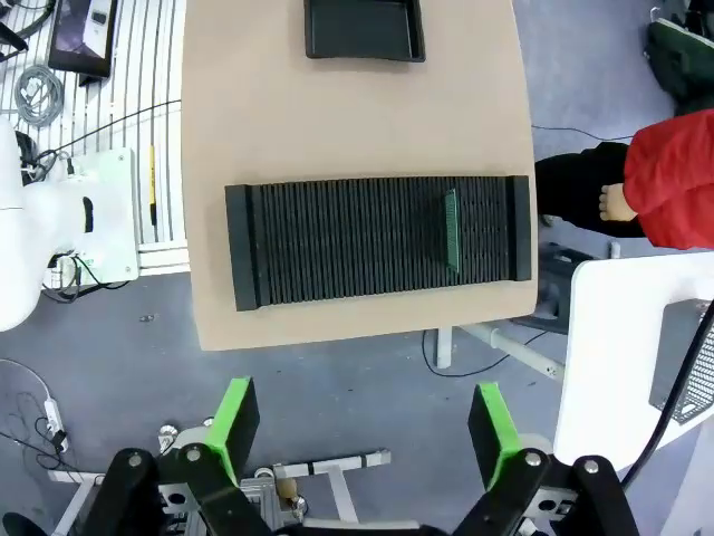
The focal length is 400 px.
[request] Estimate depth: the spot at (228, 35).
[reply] Approximately 0.53 m
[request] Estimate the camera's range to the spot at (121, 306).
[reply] Approximately 1.37 m
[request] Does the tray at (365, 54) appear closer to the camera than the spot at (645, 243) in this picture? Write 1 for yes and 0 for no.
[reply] 1
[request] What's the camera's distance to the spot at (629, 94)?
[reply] Approximately 1.67 m
